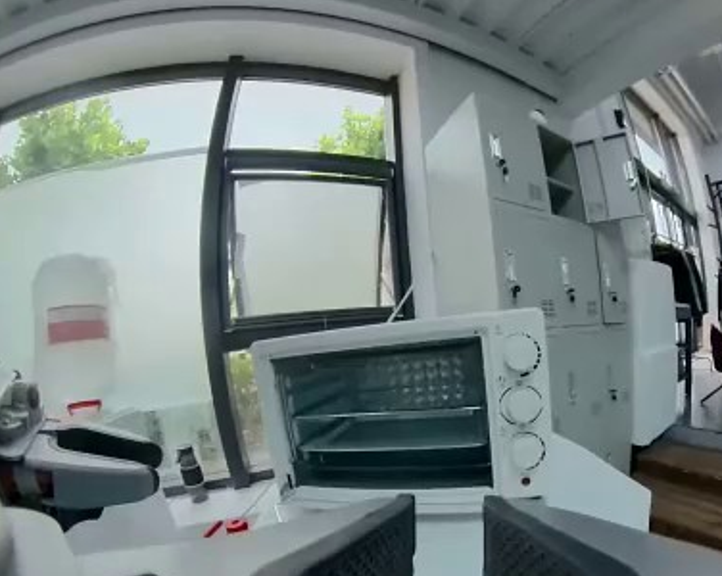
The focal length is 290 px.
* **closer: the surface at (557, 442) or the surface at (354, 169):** The surface at (557, 442)
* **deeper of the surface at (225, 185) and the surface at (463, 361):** The surface at (225, 185)
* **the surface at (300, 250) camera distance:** 5.1 ft
